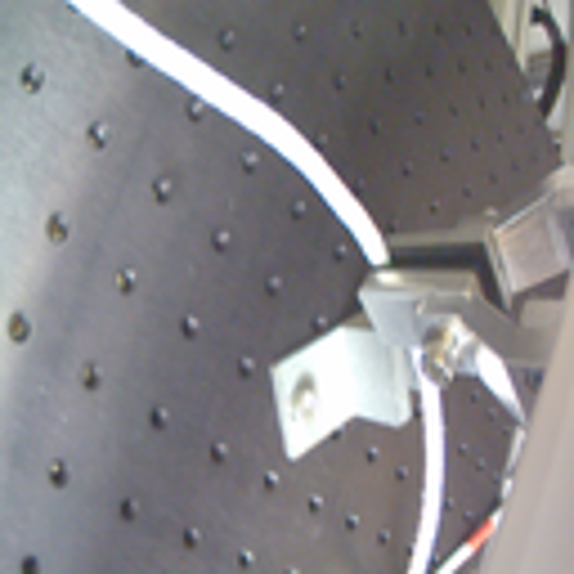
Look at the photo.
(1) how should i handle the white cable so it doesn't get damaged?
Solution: hold it gently and don't yank it or bend it sharply.
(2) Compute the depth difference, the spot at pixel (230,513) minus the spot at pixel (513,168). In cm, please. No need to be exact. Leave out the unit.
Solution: -13
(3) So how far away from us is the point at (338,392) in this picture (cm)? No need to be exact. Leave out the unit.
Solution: 19
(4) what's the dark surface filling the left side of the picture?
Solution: it's a dark flat panel with rows of small holes, like an optical breadboard.
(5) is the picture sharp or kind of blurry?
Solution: kind of blurry and soft
